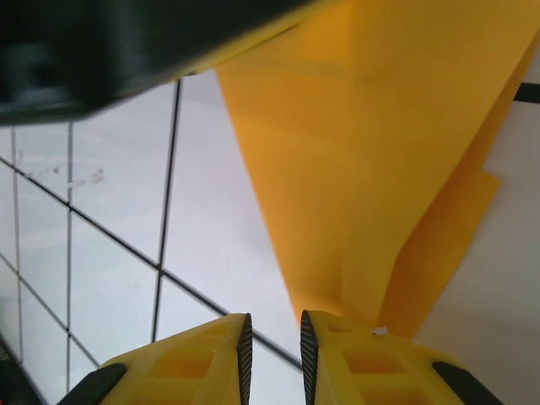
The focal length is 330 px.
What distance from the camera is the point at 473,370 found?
8.7 centimetres

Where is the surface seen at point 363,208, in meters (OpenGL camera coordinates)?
(0.028, -0.001, -0.099)

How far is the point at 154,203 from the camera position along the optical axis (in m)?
0.162

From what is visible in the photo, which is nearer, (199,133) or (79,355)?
(199,133)

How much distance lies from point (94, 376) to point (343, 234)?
0.241ft

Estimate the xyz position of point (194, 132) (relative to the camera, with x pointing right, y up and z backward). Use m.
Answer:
(-0.031, 0.031, -0.139)

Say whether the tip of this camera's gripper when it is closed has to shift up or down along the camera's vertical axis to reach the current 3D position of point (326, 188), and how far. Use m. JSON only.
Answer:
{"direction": "up", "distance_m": 0.040}

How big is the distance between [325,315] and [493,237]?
4.5cm

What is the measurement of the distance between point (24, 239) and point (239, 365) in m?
0.288

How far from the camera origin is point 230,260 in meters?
0.135

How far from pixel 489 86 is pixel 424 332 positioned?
66 mm

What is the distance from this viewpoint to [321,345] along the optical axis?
0.229ft

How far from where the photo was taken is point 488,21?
7.5cm

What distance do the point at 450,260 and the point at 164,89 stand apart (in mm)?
129

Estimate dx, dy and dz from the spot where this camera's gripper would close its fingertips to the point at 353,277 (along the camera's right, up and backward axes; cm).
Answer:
(2.4, 1.2, -1.0)

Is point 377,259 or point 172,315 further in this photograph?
point 172,315

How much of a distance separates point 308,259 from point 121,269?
0.125m

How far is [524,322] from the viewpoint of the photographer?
0.258ft

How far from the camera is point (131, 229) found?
0.177m

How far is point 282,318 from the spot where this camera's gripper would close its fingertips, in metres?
0.031

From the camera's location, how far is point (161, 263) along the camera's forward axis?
165 mm

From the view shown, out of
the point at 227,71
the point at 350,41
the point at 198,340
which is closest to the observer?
the point at 198,340

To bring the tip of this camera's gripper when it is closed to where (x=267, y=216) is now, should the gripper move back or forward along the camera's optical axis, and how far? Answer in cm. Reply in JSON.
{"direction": "forward", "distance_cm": 2.8}

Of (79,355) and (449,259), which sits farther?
(79,355)

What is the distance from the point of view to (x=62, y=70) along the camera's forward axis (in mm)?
40

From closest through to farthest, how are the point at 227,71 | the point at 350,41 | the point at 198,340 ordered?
1. the point at 198,340
2. the point at 350,41
3. the point at 227,71

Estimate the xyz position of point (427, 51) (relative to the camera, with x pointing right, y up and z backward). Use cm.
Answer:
(4.0, 3.9, -8.3)
